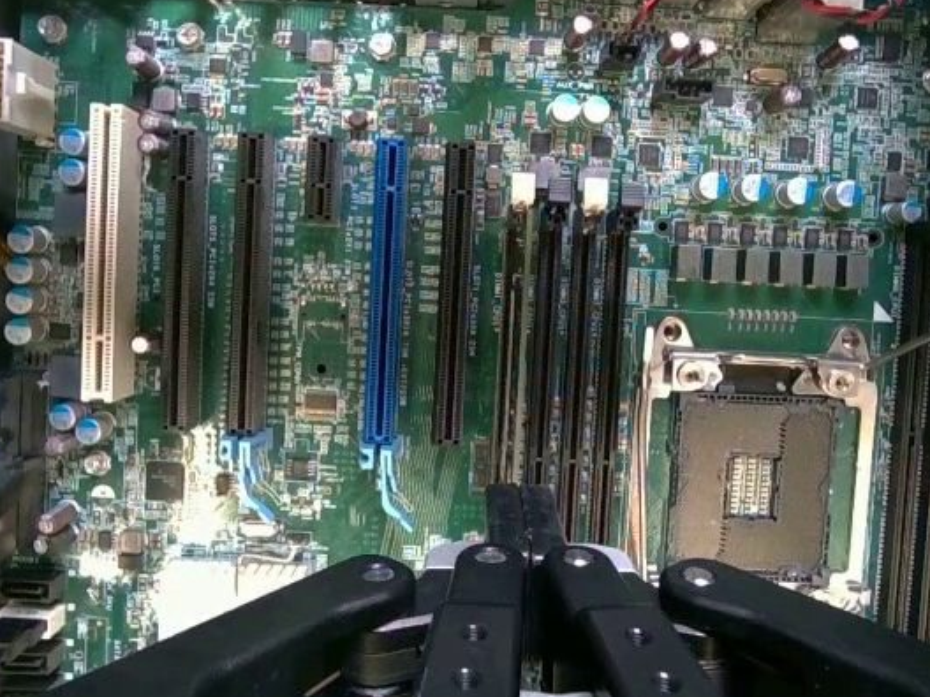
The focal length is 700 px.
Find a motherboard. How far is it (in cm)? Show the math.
Location: (379, 261)
Opposite edges: (15, 335), (906, 276)
Span in pixels = sqrt((906 - 15)**2 + (335 - 276)**2) = 893 px
Real span ~ 26.9 cm
Distance = focal length * real span / span in pixels = 700 * 26.9 / 893 = 21.1 cm
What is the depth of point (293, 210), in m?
0.210
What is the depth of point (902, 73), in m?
0.211
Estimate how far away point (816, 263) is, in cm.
20.7
